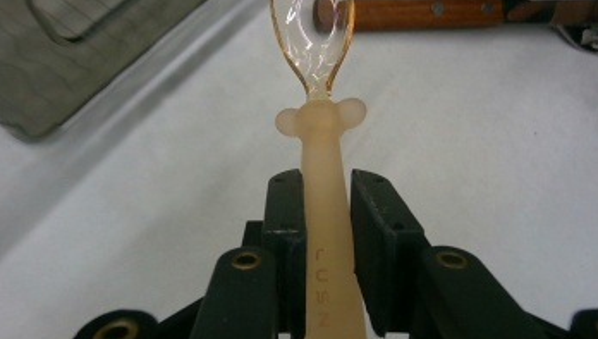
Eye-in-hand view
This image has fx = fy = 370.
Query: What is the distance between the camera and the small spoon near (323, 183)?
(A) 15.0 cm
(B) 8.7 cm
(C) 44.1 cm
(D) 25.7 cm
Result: B
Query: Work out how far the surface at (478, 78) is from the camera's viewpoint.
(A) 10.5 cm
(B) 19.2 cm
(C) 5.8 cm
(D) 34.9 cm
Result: B
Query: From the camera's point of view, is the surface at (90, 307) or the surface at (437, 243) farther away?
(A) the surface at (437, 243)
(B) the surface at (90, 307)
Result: A
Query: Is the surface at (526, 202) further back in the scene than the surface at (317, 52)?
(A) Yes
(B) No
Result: A
